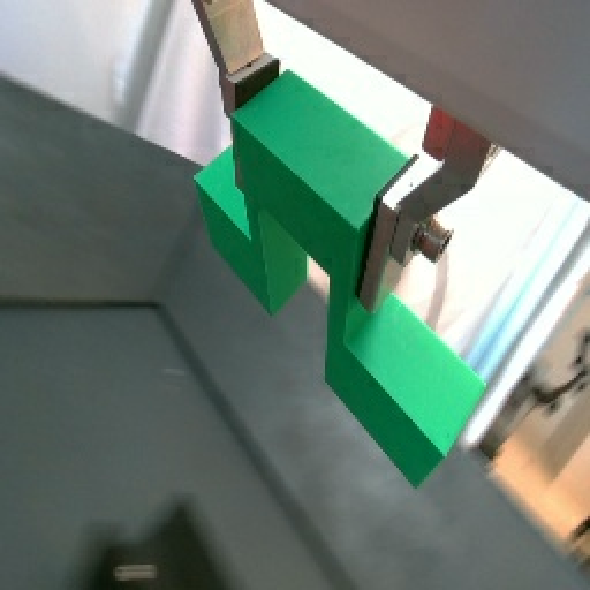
1. Less than 10 centimeters between the lens and the spot at (256,199)?
no
2. How far into the scene is the spot at (250,199), counting from the camera? Use a full sentence.
The distance from the camera to the spot at (250,199) is 15.6 centimeters.
3. Estimate depth: the spot at (238,74). Use a full sentence.
The depth of the spot at (238,74) is 13.4 centimeters.
4. How far off is the spot at (250,199) from the spot at (266,323)? Use a full sentence.
A straight line from the spot at (266,323) to the spot at (250,199) would be 41.2 centimeters long.
5. Find the depth of the spot at (392,494). Use a full sentence.
From the look of it, the spot at (392,494) is 44.6 centimeters from the camera.
6. Identify the one closer to the camera: the spot at (63,250) or the spot at (266,323). Use a full sentence.
Comparing how far the spot at (63,250) and the spot at (266,323) are from the camera, the nearer is the spot at (63,250).
7. Distance between the spot at (63,250) and the spot at (178,383) please
Use a full sentence.
The distance separating the spot at (63,250) and the spot at (178,383) is roughly 20.0 centimeters.
